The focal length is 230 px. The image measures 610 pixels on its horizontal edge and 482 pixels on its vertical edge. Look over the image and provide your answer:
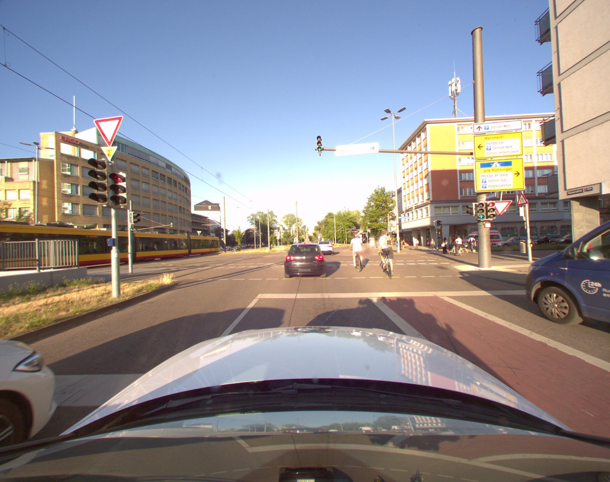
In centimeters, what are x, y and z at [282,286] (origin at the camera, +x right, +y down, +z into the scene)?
(-92, 155, 772)

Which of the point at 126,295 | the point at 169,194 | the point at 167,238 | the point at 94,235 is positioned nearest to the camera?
the point at 126,295

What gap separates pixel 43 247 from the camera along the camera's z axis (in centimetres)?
798

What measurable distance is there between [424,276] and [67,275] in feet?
45.1

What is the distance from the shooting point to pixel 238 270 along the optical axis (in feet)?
39.7

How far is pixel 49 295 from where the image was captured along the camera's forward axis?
23.0 ft

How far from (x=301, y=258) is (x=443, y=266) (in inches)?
334

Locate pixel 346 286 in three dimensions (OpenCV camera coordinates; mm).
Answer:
(1238, 1541, 7596)

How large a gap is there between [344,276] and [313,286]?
2411 mm

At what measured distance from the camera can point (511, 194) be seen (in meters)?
40.7

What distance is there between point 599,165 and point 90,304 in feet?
59.9

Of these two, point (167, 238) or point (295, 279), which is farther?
point (167, 238)

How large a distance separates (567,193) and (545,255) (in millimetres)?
10601

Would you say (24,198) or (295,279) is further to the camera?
(24,198)

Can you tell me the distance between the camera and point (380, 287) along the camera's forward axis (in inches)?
288

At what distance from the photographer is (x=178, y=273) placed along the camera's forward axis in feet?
39.5

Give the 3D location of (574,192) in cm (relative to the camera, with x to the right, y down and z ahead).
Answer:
(1244, -216, 1071)

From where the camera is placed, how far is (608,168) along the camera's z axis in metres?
9.41

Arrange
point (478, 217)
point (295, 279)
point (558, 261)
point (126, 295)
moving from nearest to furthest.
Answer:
point (558, 261) → point (126, 295) → point (295, 279) → point (478, 217)

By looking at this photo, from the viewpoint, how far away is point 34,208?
43903 millimetres

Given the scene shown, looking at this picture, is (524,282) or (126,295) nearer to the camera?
(524,282)

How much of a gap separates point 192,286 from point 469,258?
56.8ft

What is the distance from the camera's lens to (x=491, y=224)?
4063cm
